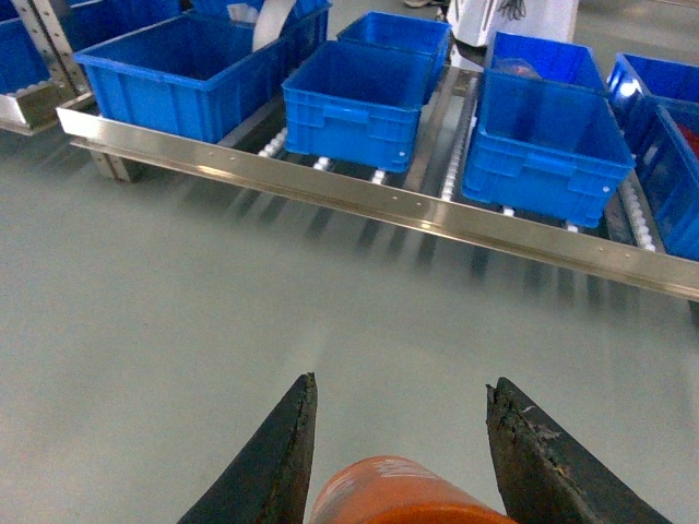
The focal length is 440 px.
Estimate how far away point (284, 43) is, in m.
1.304
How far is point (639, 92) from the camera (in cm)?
126.6
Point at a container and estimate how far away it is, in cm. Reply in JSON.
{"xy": [525, 130], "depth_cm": 129.6}
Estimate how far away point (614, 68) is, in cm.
148.2
